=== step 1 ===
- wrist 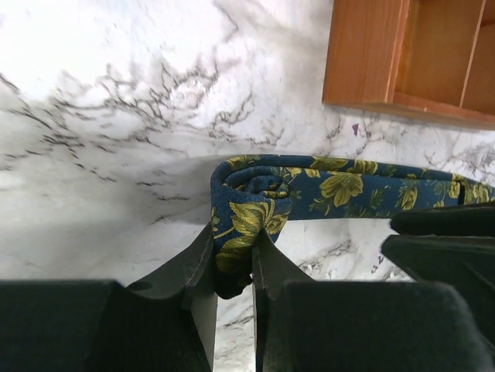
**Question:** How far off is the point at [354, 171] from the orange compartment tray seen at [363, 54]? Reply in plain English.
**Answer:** I'd say 8cm.

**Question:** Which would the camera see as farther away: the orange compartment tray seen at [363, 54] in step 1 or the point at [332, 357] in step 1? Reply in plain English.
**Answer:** Farther: the orange compartment tray seen at [363, 54] in step 1

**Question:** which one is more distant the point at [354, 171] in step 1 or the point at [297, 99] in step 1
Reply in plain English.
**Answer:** It's the point at [354, 171] in step 1.

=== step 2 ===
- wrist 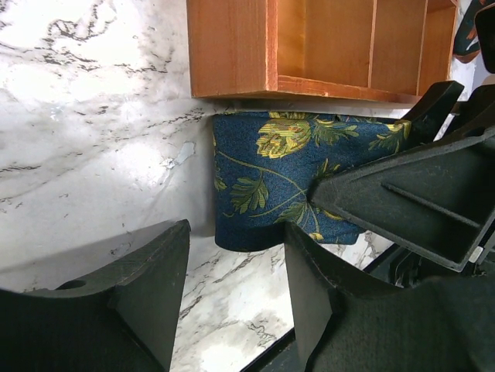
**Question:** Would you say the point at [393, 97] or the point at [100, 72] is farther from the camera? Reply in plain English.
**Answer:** The point at [393, 97].

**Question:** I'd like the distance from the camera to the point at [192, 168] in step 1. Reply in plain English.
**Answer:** That's 17cm.

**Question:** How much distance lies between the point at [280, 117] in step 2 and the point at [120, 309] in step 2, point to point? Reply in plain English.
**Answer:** Roughly 10cm.

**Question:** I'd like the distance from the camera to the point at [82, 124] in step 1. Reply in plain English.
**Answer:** Roughly 13cm.

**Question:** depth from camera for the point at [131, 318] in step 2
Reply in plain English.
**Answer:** Somewhere near 8cm.

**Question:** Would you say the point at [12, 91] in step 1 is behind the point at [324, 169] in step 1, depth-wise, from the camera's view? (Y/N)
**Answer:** N

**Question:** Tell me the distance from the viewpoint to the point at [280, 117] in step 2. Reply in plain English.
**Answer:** That's 14cm.

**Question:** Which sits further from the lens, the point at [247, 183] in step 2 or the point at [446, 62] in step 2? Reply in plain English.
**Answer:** The point at [446, 62] in step 2 lies farther out.

